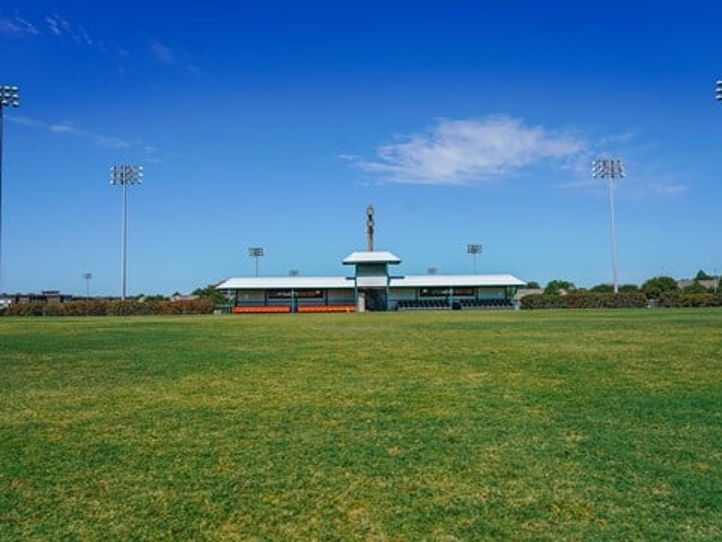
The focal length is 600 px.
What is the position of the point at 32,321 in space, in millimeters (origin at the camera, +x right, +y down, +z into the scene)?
(-18579, 2860, 34314)

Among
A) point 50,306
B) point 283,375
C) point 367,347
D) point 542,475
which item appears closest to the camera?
point 542,475

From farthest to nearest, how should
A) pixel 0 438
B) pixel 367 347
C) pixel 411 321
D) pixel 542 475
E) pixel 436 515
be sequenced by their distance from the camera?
pixel 411 321, pixel 367 347, pixel 0 438, pixel 542 475, pixel 436 515

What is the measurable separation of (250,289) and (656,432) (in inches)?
2326

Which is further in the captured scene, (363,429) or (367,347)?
(367,347)

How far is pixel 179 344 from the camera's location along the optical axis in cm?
1490

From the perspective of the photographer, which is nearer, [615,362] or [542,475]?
[542,475]

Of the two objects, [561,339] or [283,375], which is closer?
[283,375]

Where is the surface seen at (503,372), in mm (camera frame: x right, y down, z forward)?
(2046, 1463, 8659)

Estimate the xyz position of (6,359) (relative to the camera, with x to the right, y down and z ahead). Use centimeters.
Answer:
(-664, 165, 1138)

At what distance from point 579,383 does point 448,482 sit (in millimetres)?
4373

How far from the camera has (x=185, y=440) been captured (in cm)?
487

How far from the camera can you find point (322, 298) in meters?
63.3

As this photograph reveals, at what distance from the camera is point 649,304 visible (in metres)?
57.5

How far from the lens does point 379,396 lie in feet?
22.1

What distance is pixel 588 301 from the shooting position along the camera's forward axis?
187 ft

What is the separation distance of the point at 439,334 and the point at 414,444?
1306cm

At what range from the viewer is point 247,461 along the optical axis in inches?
167

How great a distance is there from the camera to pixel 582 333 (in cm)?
1687

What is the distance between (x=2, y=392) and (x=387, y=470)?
5.60m

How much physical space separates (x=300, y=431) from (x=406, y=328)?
1654cm

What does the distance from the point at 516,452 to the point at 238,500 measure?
2.07 m

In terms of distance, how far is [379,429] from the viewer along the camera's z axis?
5151mm
